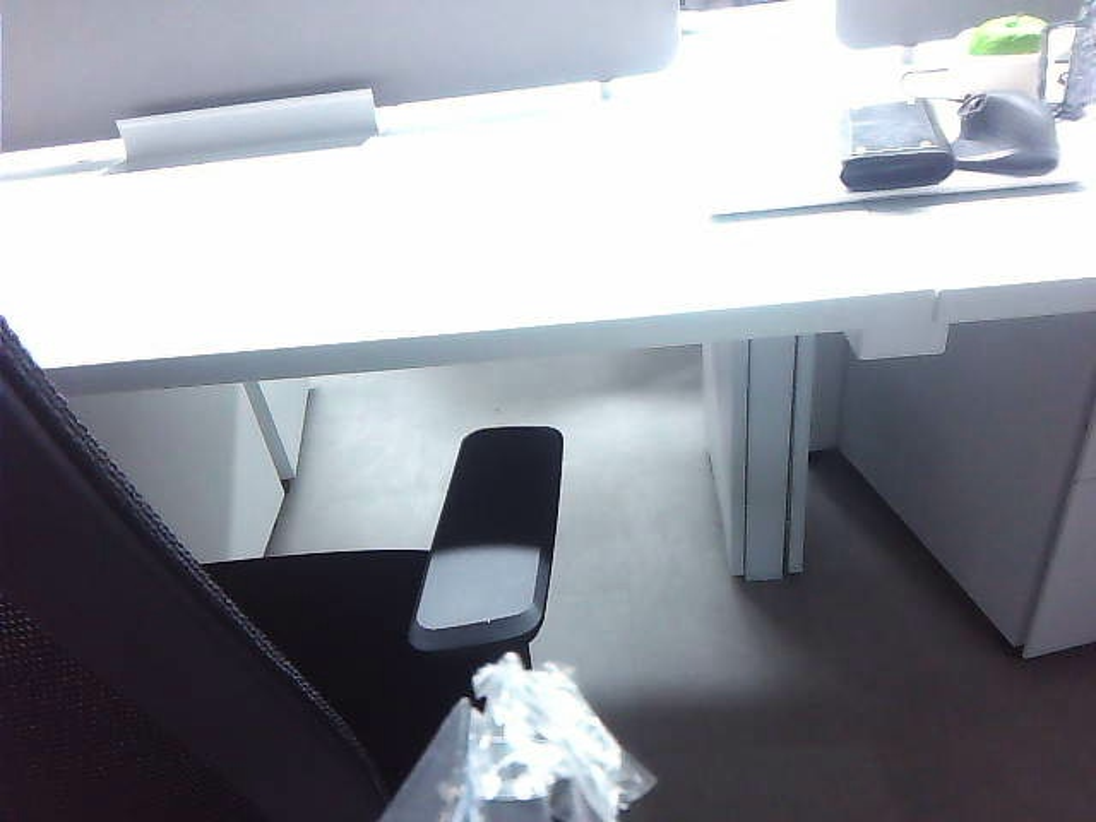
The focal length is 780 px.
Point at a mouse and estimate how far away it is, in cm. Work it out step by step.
Pixel: (1006, 127)
Endpoints: (1006, 91), (1006, 173)
Apparent size = 173 - 91 = 82 px
Real size ~ 6.9 cm
Distance = focal length * real size / apparent size = 780 * 6.9 / 82 = 65.6 cm
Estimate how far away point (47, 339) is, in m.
0.594
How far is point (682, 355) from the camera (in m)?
1.983
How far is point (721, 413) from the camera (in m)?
1.301
